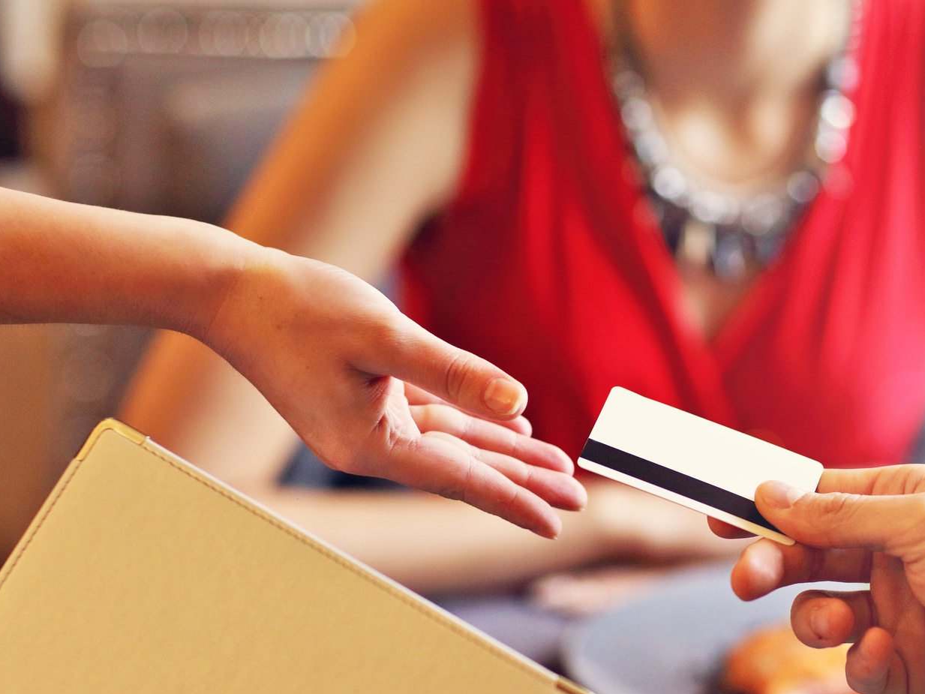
**Question:** What's the camera-distance offset of the point at (896, 147) beyond the point at (430, 464) (metres)?
**Answer:** 0.573 m

**Question:** What depth does the camera see the credit card near (691, 461) at (metres)?
**Answer:** 0.718 m

**Question:** please estimate depth for the point at (109, 691)
(in metres)
**Answer:** 0.641 m

**Question:** How far does the camera sit from the point at (866, 413) (metres)?
**Answer:** 1.293 m

